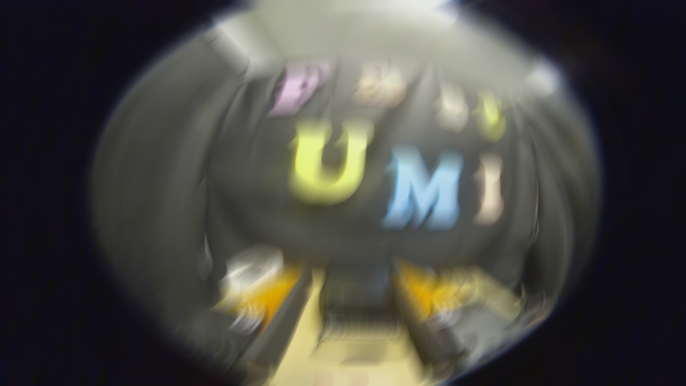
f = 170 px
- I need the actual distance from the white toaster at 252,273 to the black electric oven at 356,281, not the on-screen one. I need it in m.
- 0.329 metres
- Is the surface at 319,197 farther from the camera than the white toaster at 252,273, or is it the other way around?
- the surface at 319,197
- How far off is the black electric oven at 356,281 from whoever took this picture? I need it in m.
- 0.432 metres
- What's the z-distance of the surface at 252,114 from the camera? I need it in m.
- 0.759 metres
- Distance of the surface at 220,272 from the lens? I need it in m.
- 0.741 metres
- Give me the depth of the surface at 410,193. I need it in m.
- 0.698 metres
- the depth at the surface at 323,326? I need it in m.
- 0.369 metres
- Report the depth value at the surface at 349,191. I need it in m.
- 0.715 metres
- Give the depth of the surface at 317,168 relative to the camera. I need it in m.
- 0.727 metres
